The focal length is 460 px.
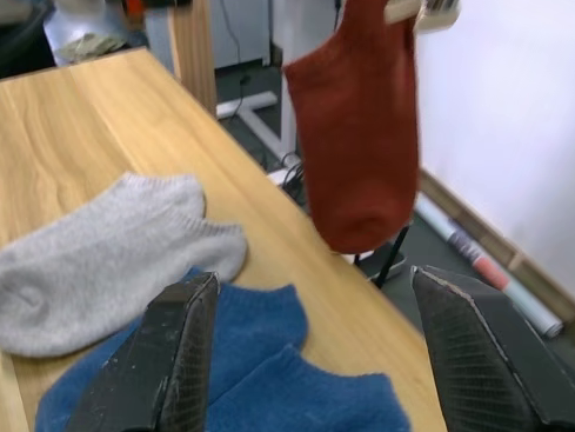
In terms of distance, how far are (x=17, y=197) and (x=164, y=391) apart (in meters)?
0.409

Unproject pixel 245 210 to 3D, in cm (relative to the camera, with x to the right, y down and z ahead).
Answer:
(-3.6, -0.5, 39.3)

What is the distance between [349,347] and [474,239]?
1.018 metres

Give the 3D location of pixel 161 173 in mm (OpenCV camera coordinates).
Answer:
(-117, -39, 427)

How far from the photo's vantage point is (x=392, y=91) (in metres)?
0.300

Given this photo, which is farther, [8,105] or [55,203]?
[8,105]

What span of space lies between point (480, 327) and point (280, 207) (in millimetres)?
332

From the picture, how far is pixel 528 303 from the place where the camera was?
42.32 inches

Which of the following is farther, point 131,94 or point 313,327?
point 131,94

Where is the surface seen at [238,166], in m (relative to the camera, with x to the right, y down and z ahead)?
(-0.047, -0.046, 0.439)

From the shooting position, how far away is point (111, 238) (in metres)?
0.351

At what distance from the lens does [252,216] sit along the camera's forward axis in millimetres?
389

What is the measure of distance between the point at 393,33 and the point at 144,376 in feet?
0.856

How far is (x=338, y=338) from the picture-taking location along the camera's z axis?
1.002 feet

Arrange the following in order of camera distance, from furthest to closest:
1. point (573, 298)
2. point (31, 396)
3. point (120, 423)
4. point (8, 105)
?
point (573, 298)
point (8, 105)
point (31, 396)
point (120, 423)

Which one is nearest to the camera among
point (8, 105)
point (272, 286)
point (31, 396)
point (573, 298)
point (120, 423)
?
point (120, 423)

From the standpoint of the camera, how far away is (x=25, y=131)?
47.8 centimetres

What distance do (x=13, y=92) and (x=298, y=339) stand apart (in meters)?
0.465

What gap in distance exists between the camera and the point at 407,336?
0.311 m

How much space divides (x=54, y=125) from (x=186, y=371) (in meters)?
0.490

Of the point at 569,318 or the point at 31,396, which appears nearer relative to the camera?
the point at 31,396

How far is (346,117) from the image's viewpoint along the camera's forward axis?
31.3cm

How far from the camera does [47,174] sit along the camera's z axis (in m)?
0.426
